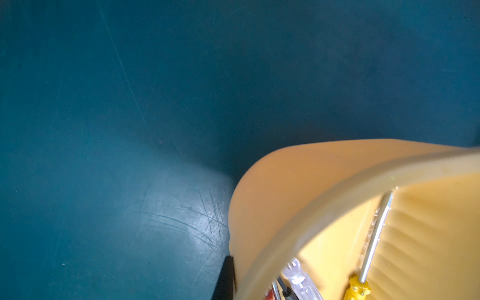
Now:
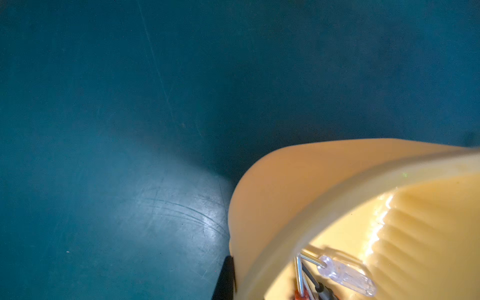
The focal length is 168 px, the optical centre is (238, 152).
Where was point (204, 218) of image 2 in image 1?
[188, 228]
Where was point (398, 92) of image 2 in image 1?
[373, 95]
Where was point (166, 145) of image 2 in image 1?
[146, 161]
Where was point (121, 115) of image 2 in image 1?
[102, 136]
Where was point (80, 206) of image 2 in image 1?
[72, 221]
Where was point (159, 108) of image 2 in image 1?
[137, 127]
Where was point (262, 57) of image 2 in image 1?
[230, 73]
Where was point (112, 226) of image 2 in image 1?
[102, 239]
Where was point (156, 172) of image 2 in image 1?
[138, 186]
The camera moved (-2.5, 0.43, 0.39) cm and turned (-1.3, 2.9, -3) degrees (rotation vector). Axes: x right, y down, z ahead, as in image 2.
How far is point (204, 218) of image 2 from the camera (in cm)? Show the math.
Match in image 1: (188, 228)
Lens distortion: small
Without the rotation = (188, 228) rotated by (1.3, -2.9, 3) degrees = (175, 222)
Parallax in x = 175 - 204 = -29 px
Pixels from centre = 175 - 238 = -63 px
Depth = (focal length * move right - pixels from centre * move ahead) / parallax = (168 * (-2.5) - (-63) * 0.39) / (-29) = (-420 - (-24.57)) / (-29) = -395.43 / (-29) = 13.6 cm
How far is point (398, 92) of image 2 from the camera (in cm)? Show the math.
Match in image 1: (373, 95)
Lens distortion: small
Without the rotation = (373, 95) rotated by (1.3, -2.9, 3) degrees = (363, 100)
Parallax in x = 363 - 398 = -35 px
Pixels from centre = 363 - 238 = 125 px
Depth = (focal length * move right - pixels from centre * move ahead) / parallax = (168 * (-2.5) - 125 * 0.39) / (-35) = (-420 - 48.75) / (-35) = -468.75 / (-35) = 13.4 cm
